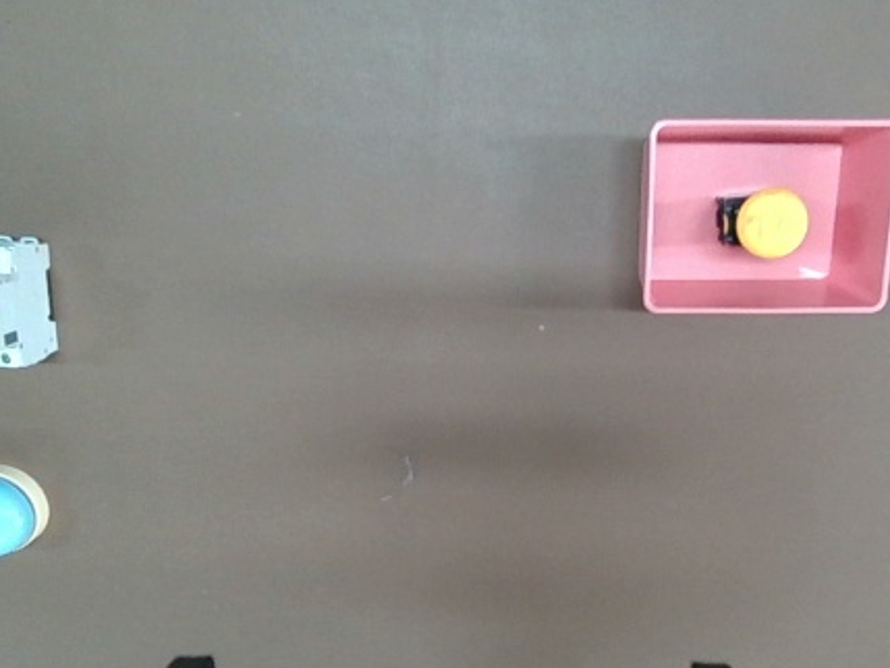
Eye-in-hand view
The yellow button @ 772,216 and the pink-red box @ 843,164 are 4.1 in apart.
The span of the yellow button @ 772,216 from edge to edge is 1.5 in.
